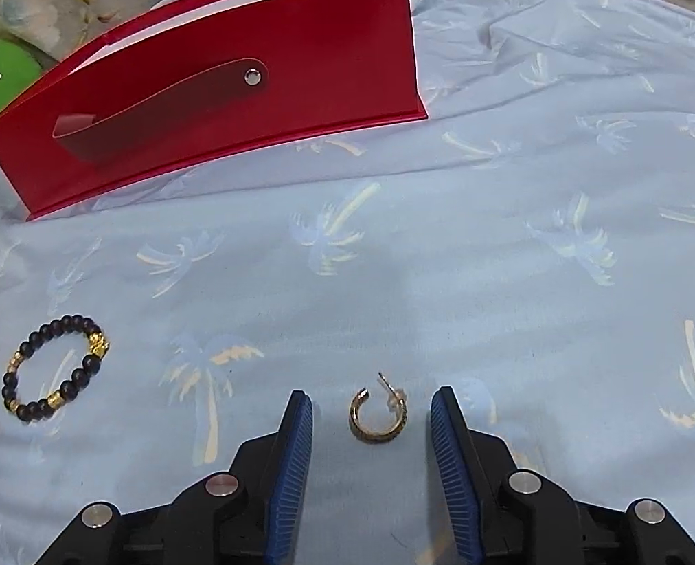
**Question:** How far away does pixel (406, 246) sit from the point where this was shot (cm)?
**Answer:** It's roughly 17.4 cm from the lens.

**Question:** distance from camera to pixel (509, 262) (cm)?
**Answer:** 15.7 cm, roughly.

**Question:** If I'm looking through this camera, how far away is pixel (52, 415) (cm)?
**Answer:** Its depth is about 14.8 cm.

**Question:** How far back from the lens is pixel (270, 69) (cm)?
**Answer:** 22.4 cm from the camera.

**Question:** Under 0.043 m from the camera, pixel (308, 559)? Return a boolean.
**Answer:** False

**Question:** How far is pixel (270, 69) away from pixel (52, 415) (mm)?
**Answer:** About 213 mm.

